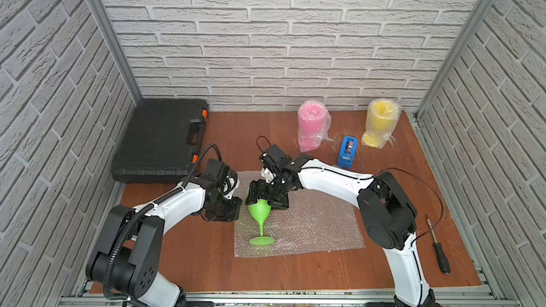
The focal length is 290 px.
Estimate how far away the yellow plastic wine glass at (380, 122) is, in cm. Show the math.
Opposite edges: (365, 119), (394, 125)
Actual size: about 9.7 cm
Size in the image = sqrt((394 - 365)^2 + (125 - 119)^2) = 30 px
Distance from the camera = focal length * actual size / size in the image = 290 * 9.7 / 30 = 93.8 cm
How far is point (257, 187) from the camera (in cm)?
85.4
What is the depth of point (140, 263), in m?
0.445
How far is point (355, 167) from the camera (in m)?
1.054
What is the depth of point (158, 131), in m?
1.081
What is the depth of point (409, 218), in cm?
57.3
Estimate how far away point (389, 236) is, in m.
0.534
